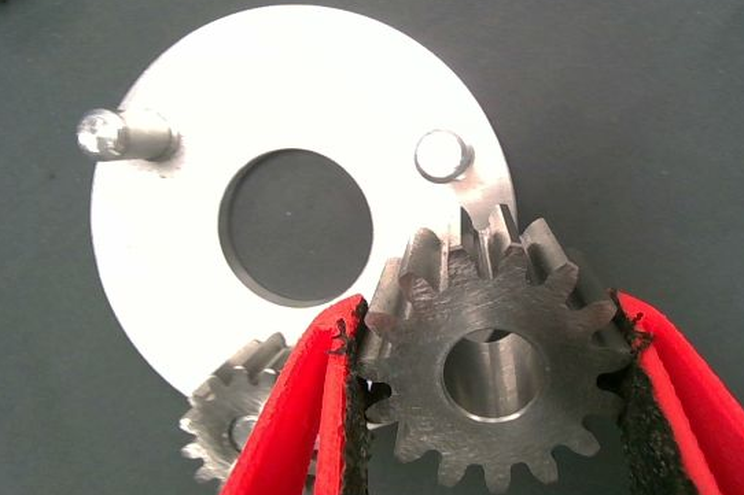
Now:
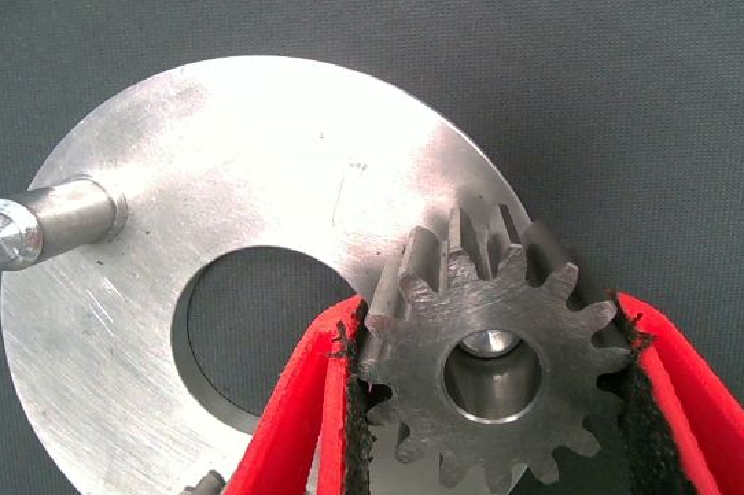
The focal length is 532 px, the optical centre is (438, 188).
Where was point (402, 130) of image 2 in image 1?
[368, 46]
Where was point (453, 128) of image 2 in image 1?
[403, 38]
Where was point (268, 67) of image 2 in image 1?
[269, 16]
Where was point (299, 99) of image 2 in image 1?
[293, 35]
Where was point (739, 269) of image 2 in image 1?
[639, 119]
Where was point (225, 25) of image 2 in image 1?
out of view
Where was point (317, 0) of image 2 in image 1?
out of view
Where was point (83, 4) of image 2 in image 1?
[138, 1]
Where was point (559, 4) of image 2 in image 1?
out of view
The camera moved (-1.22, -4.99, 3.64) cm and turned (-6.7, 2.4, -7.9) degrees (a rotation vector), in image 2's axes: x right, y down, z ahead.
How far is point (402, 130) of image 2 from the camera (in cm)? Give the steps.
Same point in image 1: (368, 46)
Lens distortion: small
Corrected for the turn = (368, 46) rotated by (6.7, -2.4, 7.9) degrees = (368, -34)
Parallax in y = -34 − 130 = -164 px
Pixels from centre = -34 − 188 = -222 px
Depth = (focal length × move down − pixels from centre × move ahead) ÷ parallax = (532 × (-4.99) − (-222) × 3.64) ÷ (-164) = (-2654.68 − (-808.08)) ÷ (-164) = -1846.6 ÷ (-164) = 11.3 cm
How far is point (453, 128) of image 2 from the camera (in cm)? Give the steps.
Same point in image 1: (403, 38)
Lens distortion: small
Corrected for the turn = (403, 38) rotated by (6.7, -2.4, 7.9) degrees = (405, -37)
Parallax in y = -37 − 128 = -165 px
Pixels from centre = -37 − 188 = -225 px
Depth = (focal length × move down − pixels from centre × move ahead) ÷ parallax = (532 × (-4.99) − (-225) × 3.64) ÷ (-165) = (-2654.68 − (-819)) ÷ (-165) = -1835.68 ÷ (-165) = 11.1 cm
